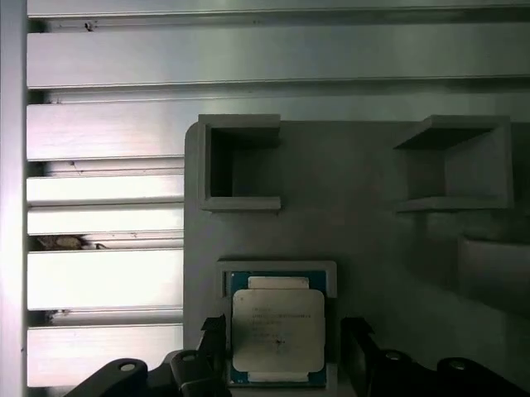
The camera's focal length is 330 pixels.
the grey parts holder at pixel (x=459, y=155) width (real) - 4.7 cm
